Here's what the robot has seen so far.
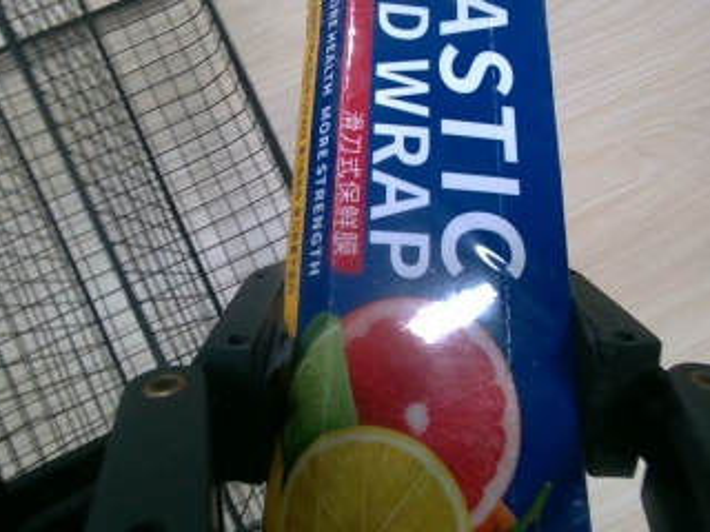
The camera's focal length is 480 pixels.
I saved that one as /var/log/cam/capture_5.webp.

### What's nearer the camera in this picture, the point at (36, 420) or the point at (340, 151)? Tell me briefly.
The point at (340, 151), it seems.

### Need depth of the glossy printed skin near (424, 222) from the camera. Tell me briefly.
About 3.4 inches from the camera.

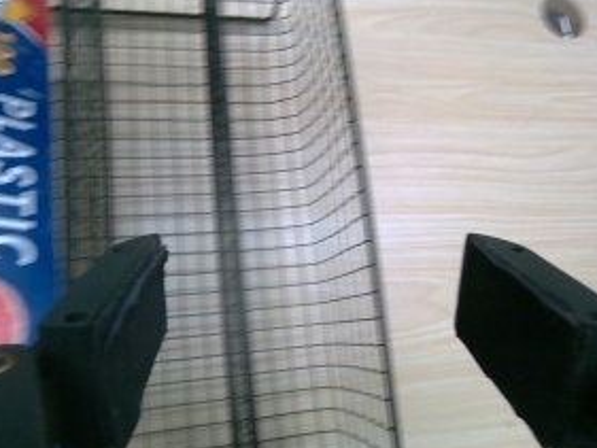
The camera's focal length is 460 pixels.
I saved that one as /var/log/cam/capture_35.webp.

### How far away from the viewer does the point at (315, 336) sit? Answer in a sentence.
The camera is 13.1 inches from the point at (315, 336).

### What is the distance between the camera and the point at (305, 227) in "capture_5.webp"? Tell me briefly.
Maybe 3.4 inches.

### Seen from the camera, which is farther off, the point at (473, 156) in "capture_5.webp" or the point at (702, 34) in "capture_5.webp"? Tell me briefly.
Probably the point at (702, 34) in "capture_5.webp".

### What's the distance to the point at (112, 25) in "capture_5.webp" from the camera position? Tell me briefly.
12.7 inches, roughly.

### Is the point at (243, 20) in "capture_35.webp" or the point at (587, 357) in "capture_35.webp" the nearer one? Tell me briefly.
The point at (587, 357) in "capture_35.webp", by the look of it.

